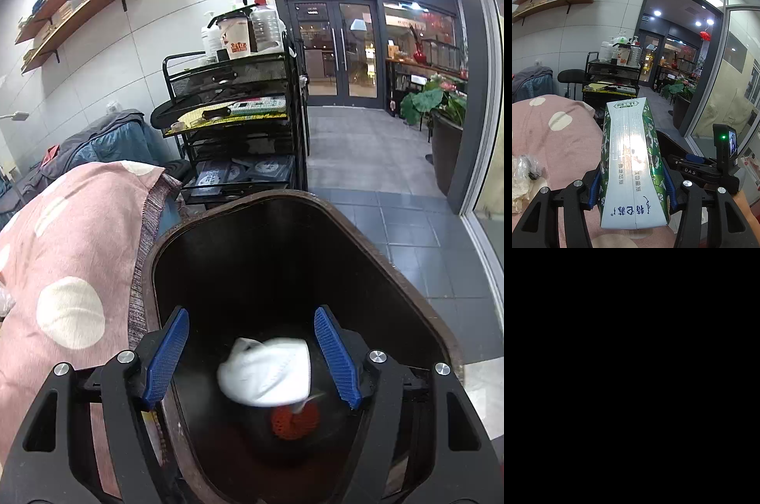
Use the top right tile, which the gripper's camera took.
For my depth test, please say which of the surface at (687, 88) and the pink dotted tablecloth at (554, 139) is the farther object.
the surface at (687, 88)

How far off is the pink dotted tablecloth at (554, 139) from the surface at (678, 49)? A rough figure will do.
about 4.7 meters

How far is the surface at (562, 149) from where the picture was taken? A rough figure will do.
about 0.2 meters

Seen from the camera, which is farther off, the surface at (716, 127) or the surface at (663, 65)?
the surface at (663, 65)

